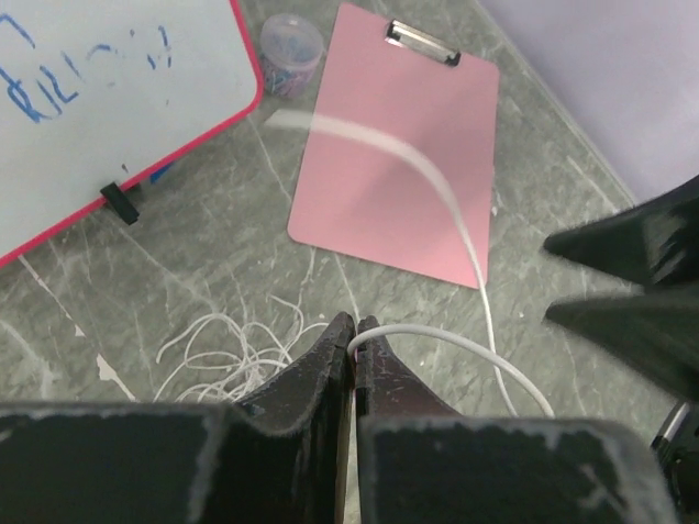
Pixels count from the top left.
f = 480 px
Now determine: the spot at (558, 270) or the spot at (123, 143), which is farther from the camera?
The spot at (558, 270)
Of the spot at (31, 203) and the spot at (629, 119), which one is farther from the camera?
The spot at (629, 119)
Give an estimate of the distance between the spot at (123, 143) and the spot at (629, 119). Spell it out.
Twenty-four inches
How far into the scene is the spot at (262, 326), counting from the camera? Spell it out.
Seventeen inches
